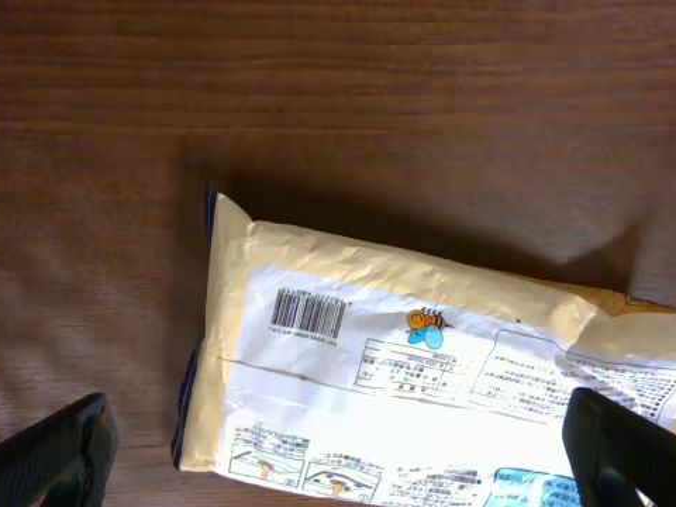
distance from camera to point (72, 110)	17.4 cm.
point (27, 417) minus point (47, 445) depth	14.4 cm.
point (603, 185) depth	18.8 cm.
closer to viewer point (413, 376) vs point (592, 414)	Point (592, 414).
point (603, 185) to point (27, 417) straight line	28.1 cm.
sensor-to-point (323, 296) distance	16.3 cm.
